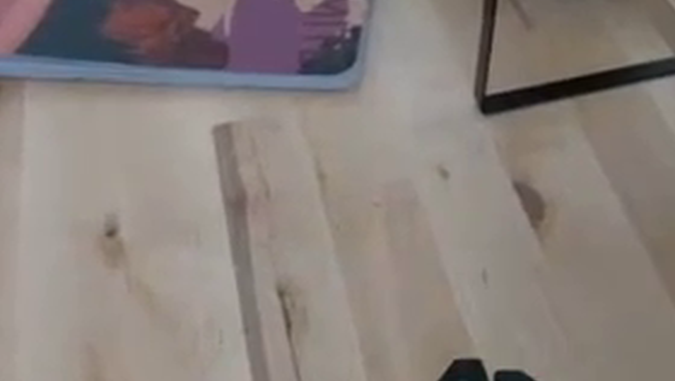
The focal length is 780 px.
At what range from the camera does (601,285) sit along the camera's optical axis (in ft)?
1.048

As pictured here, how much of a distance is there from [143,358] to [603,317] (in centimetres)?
18.8

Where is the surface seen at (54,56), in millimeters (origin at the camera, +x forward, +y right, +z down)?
(422, -143, -67)

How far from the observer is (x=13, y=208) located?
0.374m

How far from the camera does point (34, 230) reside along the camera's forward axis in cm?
36.4

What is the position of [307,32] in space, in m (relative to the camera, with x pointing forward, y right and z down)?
(0.427, -0.015, -0.083)

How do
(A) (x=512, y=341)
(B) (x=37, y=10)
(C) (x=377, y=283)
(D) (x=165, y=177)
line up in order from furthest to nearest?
(B) (x=37, y=10)
(D) (x=165, y=177)
(C) (x=377, y=283)
(A) (x=512, y=341)

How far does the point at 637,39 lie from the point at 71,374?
0.325 meters

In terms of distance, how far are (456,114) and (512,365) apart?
0.141 meters

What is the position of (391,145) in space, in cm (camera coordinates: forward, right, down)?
(38.0, 2.7, -2.1)

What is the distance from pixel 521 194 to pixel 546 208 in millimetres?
14

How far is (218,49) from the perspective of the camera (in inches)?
16.65

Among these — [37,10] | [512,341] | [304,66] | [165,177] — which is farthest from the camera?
[37,10]

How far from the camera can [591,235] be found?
0.337 m

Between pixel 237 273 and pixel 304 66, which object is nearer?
pixel 237 273

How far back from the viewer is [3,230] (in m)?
0.366

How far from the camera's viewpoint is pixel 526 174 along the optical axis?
1.189 feet

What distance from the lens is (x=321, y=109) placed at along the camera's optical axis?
40.0 centimetres

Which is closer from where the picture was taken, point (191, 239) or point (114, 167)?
point (191, 239)

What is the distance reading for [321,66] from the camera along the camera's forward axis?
40.9 centimetres

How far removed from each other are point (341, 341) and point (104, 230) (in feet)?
0.403

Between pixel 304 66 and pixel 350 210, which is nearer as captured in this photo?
pixel 350 210

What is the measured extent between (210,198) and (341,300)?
84mm
